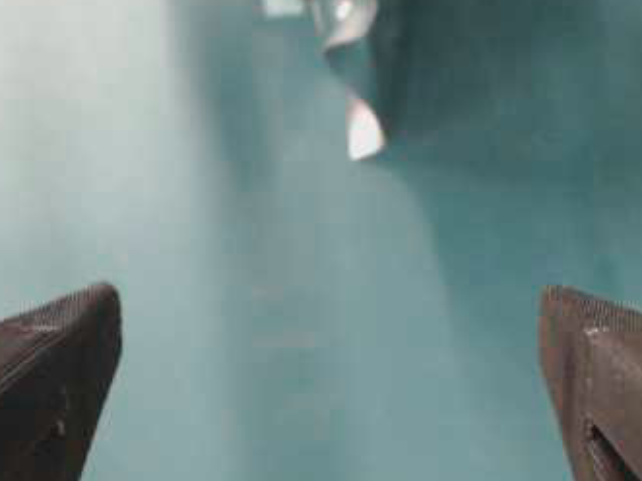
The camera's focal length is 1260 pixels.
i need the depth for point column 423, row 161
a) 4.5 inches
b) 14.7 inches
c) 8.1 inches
b
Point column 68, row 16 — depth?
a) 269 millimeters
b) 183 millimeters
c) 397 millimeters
c
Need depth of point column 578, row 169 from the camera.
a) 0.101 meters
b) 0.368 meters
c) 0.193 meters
b
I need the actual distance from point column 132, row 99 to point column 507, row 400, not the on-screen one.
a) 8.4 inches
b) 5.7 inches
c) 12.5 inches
b
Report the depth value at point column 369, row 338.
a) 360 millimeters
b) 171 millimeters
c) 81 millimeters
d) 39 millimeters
a
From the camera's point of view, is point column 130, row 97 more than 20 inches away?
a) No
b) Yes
a
